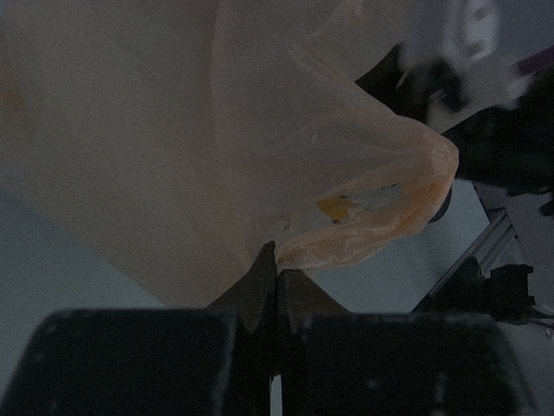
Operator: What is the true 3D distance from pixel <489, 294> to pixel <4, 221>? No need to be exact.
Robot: 26 inches
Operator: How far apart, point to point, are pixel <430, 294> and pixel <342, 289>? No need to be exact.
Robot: 8 inches
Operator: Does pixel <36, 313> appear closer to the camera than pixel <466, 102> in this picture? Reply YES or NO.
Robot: NO
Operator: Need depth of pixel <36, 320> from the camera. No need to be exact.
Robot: 12 inches
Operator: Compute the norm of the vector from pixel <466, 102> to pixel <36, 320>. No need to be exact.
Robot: 15 inches
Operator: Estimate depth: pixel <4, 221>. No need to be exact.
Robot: 12 inches
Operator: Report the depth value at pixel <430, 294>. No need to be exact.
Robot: 23 inches
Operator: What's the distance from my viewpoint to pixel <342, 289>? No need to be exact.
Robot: 19 inches
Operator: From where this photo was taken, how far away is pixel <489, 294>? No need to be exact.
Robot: 22 inches
